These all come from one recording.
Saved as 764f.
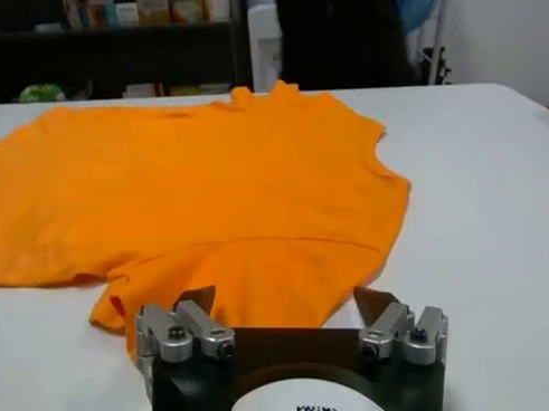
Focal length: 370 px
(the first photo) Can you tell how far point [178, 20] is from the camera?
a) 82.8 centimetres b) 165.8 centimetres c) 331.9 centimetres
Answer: b) 165.8 centimetres
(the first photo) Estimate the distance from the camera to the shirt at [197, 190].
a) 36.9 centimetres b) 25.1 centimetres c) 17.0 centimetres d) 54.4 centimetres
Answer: a) 36.9 centimetres
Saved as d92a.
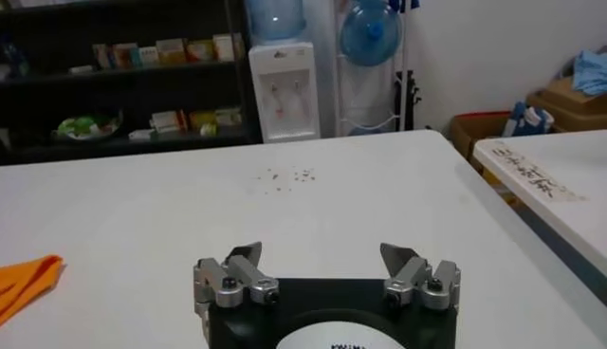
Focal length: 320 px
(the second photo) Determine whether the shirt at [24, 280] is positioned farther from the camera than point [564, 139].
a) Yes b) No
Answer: b) No
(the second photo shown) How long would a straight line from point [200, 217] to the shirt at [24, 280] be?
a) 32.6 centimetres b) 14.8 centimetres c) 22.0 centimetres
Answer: c) 22.0 centimetres
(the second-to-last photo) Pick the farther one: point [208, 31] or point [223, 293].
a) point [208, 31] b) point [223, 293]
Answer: a) point [208, 31]
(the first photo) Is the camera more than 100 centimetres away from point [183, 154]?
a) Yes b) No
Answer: b) No
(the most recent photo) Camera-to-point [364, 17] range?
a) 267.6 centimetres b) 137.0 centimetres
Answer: b) 137.0 centimetres
